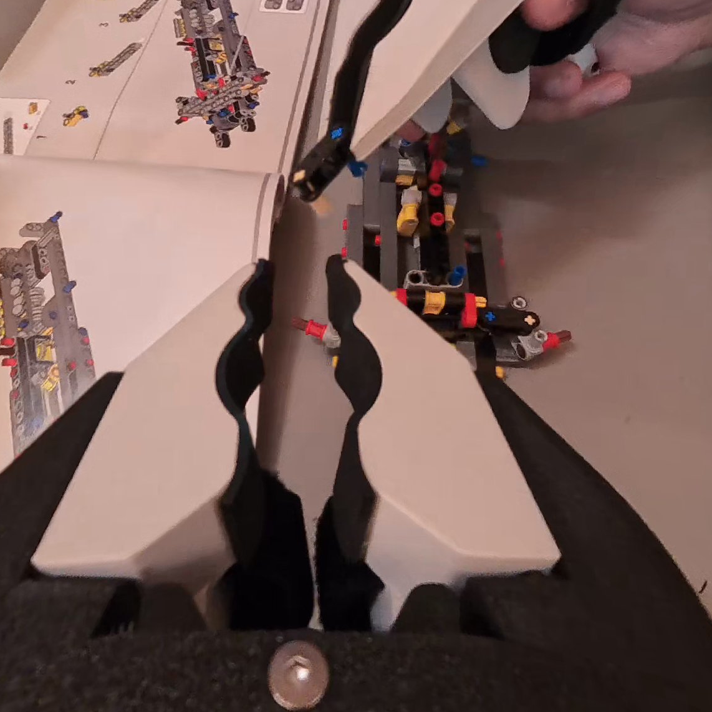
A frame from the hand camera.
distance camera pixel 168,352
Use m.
0.10 m.
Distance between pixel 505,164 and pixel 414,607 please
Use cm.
26 cm.
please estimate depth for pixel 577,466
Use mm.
82 mm.
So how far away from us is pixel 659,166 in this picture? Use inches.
11 in.
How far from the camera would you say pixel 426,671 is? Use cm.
5 cm.
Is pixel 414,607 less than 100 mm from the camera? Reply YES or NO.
YES.
